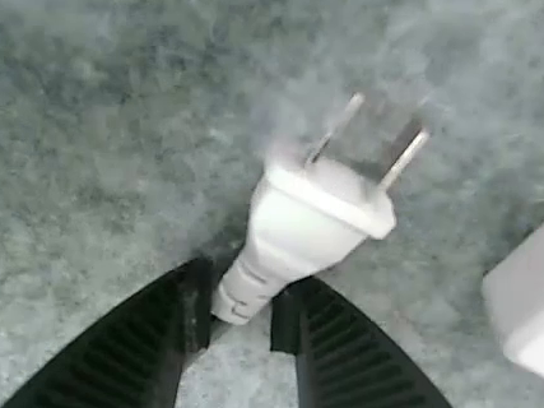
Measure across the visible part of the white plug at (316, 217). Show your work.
True size ~ 2.2 cm
Opposite edges: (272, 147), (342, 258)
Size in pixels = sqrt((342 - 272)**2 + (258 - 147)**2) = 131 px
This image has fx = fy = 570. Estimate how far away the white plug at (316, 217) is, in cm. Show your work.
Depth = focal length * true size / size in pixels = 570 * 2.2 / 131 = 9.6 cm
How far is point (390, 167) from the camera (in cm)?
10.1
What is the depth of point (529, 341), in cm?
9.7
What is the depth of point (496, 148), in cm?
9.9
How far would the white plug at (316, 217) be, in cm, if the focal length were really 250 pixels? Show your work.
Depth = focal length * true size / size in pixels = 250 * 2.2 / 131 = 4.2 cm
